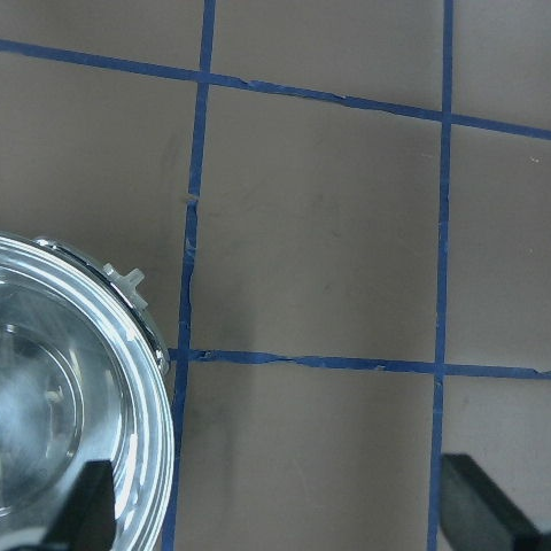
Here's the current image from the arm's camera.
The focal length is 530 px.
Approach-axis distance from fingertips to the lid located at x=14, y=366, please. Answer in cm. 21.6
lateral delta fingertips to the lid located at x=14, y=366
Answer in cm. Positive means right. -16.8
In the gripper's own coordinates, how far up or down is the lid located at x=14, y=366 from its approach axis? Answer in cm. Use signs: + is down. 2.6
